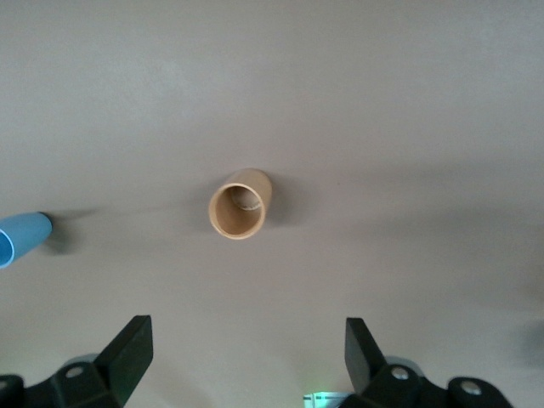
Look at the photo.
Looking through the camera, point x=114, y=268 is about 650 mm away.
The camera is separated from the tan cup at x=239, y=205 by 553 mm.
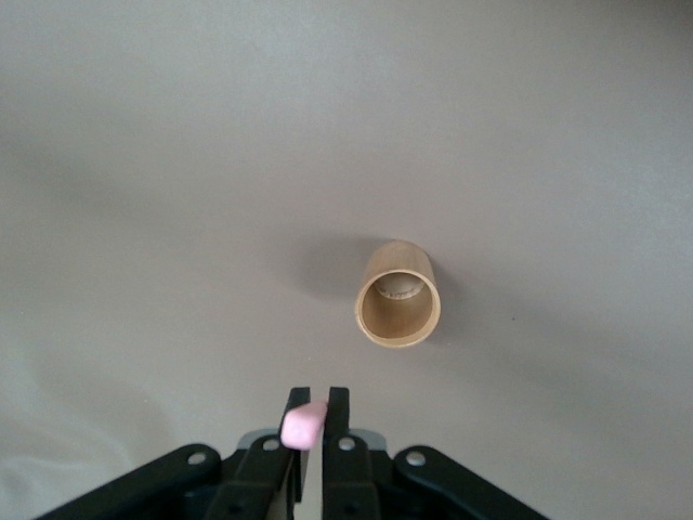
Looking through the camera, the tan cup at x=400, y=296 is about 502 mm away.
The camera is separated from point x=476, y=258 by 503 mm.
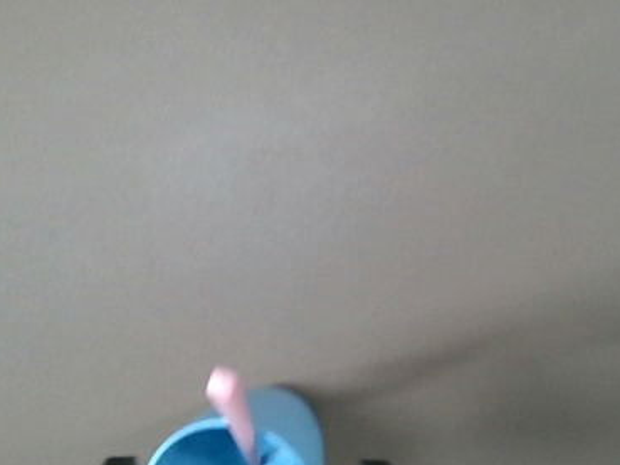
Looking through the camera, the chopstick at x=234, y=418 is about 238 mm away.
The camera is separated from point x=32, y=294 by 393 mm.
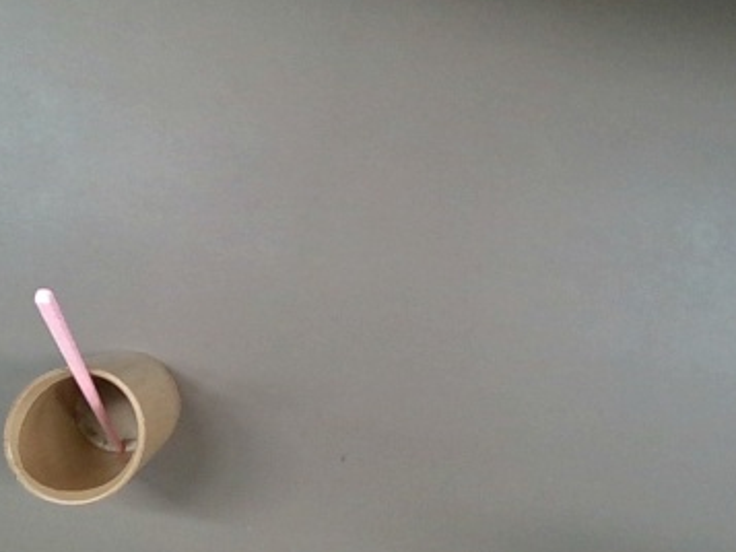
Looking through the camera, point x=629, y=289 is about 590 mm away.
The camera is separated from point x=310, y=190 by 576 mm.
